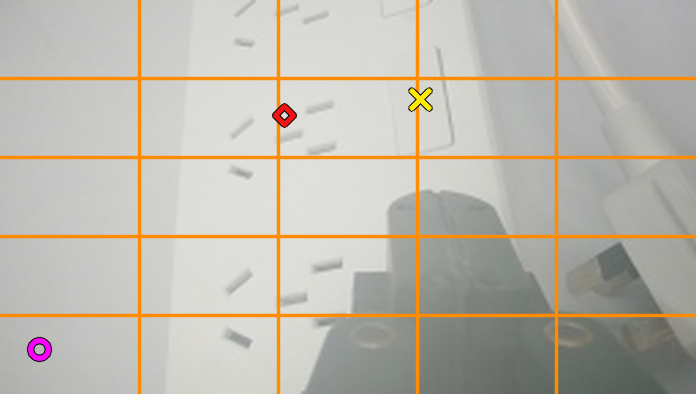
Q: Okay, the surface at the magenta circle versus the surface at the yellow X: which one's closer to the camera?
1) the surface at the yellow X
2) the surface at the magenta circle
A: 1
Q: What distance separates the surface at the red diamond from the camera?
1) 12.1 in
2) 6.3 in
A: 2
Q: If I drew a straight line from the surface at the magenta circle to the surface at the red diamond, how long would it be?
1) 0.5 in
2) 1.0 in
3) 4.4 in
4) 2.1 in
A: 3
